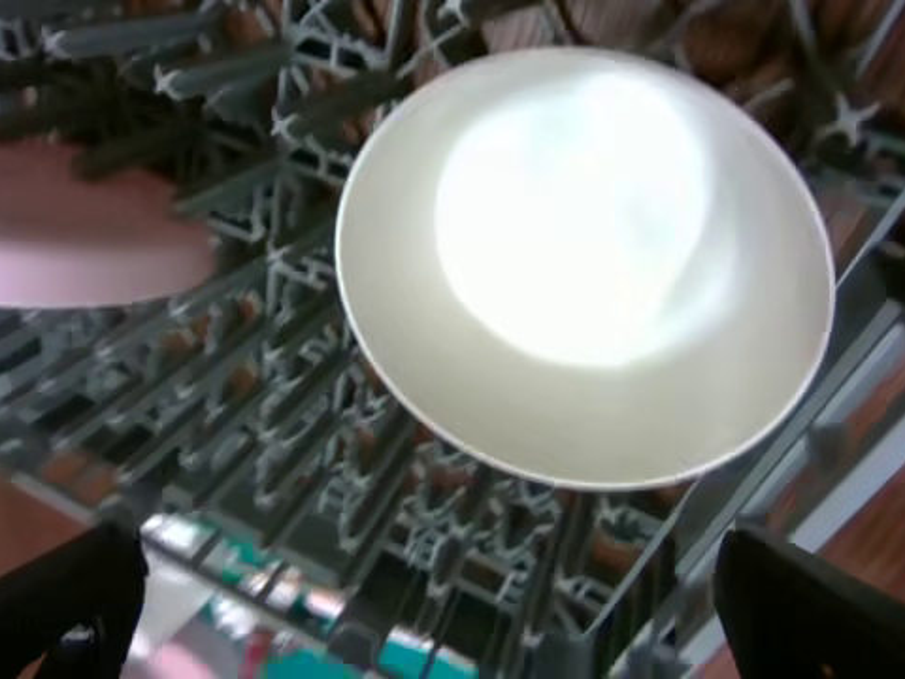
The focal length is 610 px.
My fingers reach the bowl seen at (587, 264) once I move 0.05 meters to the right, 0.01 meters up and 0.11 meters forward.
